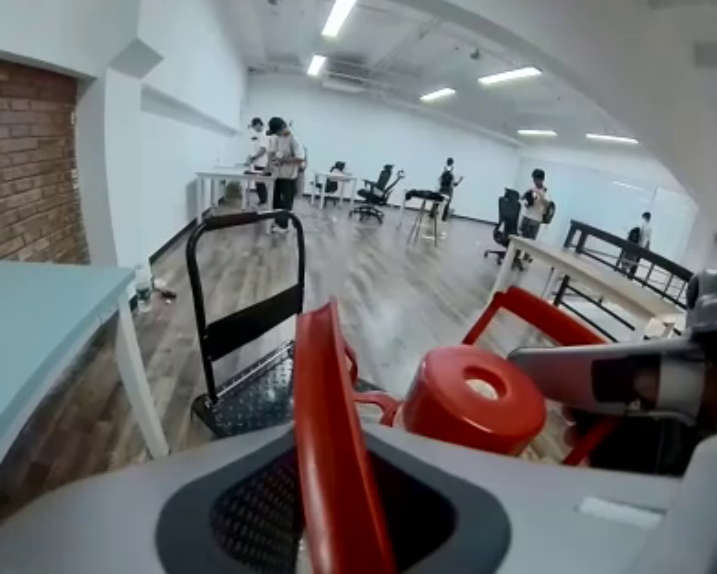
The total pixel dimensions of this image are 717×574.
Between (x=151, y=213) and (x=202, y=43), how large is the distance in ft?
6.96

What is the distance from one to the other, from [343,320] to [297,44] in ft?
17.95

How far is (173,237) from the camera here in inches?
99.22

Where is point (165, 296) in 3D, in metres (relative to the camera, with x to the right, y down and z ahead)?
(-1.353, 0.066, 1.662)

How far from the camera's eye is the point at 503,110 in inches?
237.92

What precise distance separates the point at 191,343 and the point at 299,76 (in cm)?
638.2

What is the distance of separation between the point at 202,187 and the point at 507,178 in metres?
7.06

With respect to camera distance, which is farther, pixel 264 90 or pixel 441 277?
pixel 264 90

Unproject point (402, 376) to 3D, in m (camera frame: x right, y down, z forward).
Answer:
(0.248, 0.494, 1.487)

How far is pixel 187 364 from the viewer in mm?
1197

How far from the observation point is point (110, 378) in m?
0.95

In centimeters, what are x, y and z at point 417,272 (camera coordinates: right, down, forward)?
(65.5, -16.3, 307.3)

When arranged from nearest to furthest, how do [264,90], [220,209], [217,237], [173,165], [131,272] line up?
[131,272] → [173,165] → [217,237] → [220,209] → [264,90]

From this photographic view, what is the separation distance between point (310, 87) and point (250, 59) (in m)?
1.46

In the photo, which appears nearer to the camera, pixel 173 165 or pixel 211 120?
pixel 173 165

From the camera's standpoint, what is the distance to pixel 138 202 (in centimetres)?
140.5

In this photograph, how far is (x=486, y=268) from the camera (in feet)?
12.34

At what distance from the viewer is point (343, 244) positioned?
3489 mm

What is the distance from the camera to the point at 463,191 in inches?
263.63

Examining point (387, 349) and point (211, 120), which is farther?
point (211, 120)

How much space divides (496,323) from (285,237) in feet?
8.40

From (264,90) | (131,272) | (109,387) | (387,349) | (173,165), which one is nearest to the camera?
(131,272)

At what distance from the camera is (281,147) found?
2966 millimetres
